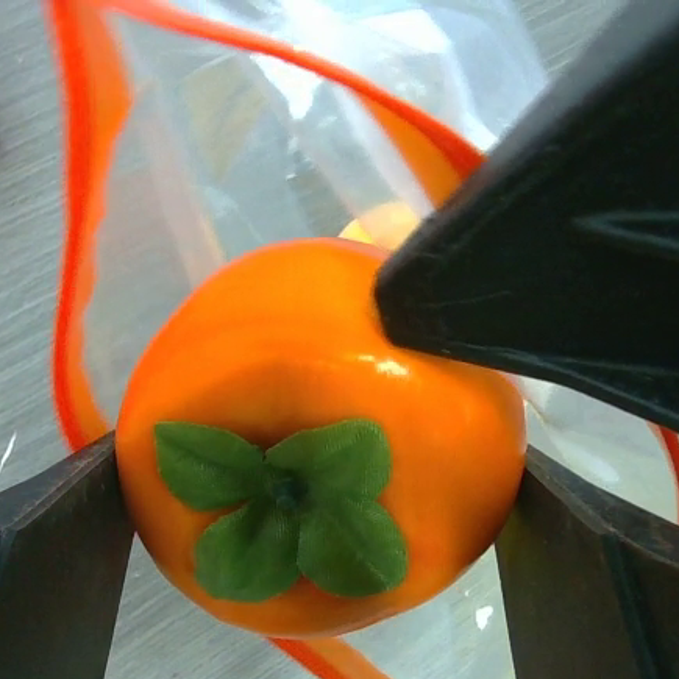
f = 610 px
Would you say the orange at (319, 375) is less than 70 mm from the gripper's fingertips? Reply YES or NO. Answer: YES
